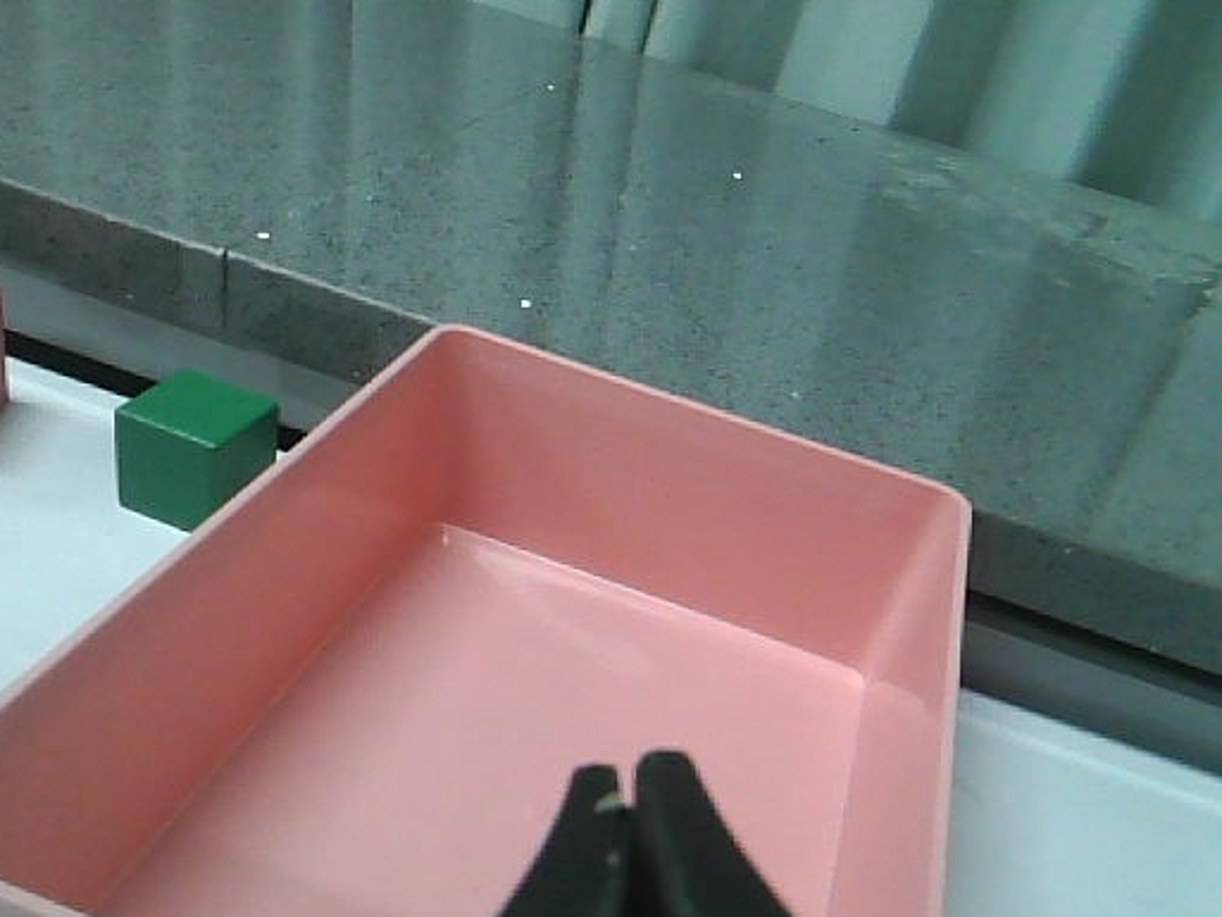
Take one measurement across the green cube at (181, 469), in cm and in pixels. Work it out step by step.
True span ≈ 6.6 cm
Edges: (162, 521), (215, 380)
Span in pixels = √((215 − 162)² + (521 − 380)²) = 151 px
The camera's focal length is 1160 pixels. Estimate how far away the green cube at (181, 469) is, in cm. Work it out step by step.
Distance from the camera = focal length × true span / span in pixels = 1160 × 6.6 / 151 = 50.7 cm
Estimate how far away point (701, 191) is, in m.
0.762
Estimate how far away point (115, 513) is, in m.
0.512
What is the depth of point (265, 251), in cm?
53.4
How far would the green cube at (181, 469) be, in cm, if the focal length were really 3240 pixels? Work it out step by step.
Distance from the camera = focal length × true span / span in pixels = 3240 × 6.6 / 151 = 141.6 cm
